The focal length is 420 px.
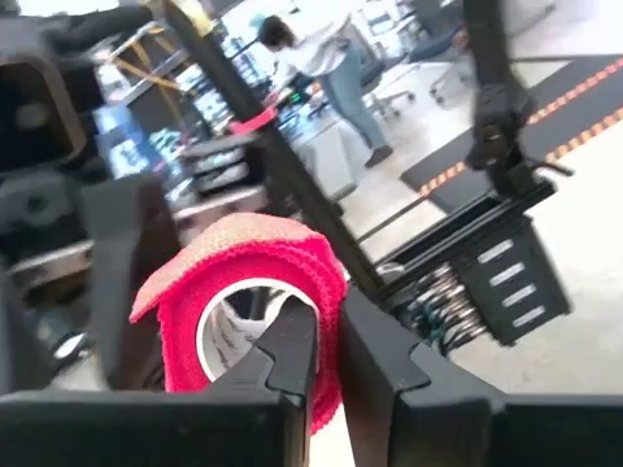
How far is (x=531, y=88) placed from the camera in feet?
10.14

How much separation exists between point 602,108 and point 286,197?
2.53 metres

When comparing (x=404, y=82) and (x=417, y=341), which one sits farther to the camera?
(x=404, y=82)

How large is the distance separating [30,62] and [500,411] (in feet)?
0.57

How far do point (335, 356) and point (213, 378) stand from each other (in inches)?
1.12

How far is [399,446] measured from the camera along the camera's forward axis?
62 mm

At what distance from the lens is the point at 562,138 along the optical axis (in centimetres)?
236.4

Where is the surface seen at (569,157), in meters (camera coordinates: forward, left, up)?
(2.194, -1.304, 0.385)

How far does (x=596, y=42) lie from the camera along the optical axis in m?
3.08

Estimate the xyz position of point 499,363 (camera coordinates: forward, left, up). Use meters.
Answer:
(1.462, -0.639, -0.447)

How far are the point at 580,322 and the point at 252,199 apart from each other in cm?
156.2

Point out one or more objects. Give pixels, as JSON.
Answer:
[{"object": "red bandage roll", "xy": [247, 292]}]

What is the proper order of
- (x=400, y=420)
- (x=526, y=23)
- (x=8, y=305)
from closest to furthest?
(x=400, y=420), (x=8, y=305), (x=526, y=23)

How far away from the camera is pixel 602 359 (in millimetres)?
1274

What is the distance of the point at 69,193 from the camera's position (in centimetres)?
15.8

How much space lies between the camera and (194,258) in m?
0.09

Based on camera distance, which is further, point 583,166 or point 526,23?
point 526,23

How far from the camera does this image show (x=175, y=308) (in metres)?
0.09
